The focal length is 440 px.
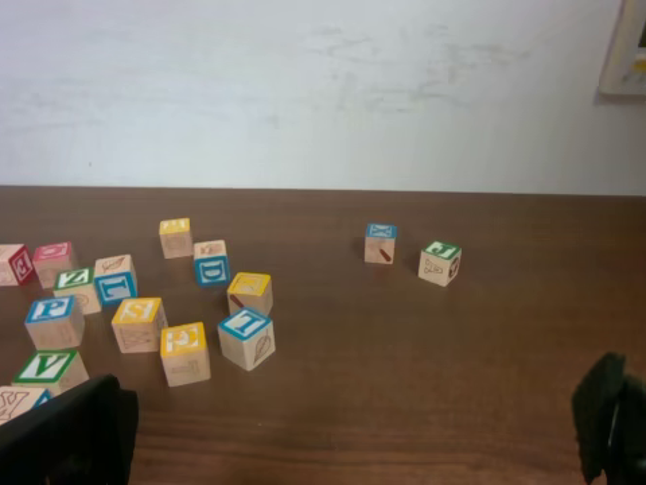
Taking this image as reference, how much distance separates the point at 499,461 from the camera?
0.27 meters

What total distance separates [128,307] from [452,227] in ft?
1.21

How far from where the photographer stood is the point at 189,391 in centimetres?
31.7

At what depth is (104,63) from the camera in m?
0.57

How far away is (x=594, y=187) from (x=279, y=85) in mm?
469

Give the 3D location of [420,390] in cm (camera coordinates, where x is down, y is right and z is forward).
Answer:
(10.7, 7.1, 31.4)

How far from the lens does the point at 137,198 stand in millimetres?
614

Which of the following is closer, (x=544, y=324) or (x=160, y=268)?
(x=544, y=324)

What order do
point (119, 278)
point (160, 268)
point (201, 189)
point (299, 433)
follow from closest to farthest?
point (299, 433) → point (119, 278) → point (160, 268) → point (201, 189)

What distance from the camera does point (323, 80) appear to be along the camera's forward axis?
56.6 cm

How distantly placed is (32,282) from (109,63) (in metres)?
0.30

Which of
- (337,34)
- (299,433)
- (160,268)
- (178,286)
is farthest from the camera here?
(337,34)

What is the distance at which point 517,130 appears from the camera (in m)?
0.58

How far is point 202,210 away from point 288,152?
5.65 inches

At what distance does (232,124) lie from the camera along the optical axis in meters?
0.60

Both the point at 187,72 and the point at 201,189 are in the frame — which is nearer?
the point at 187,72

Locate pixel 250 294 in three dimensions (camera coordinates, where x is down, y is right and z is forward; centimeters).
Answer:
(4.3, -6.0, 36.7)

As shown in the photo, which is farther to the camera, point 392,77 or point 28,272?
point 392,77

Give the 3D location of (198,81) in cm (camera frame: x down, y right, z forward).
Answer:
(-21.0, -16.2, 57.4)

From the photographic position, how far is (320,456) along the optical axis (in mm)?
270

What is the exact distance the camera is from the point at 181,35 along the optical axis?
0.55 meters

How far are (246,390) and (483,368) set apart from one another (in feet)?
0.59

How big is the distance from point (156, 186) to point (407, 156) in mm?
366
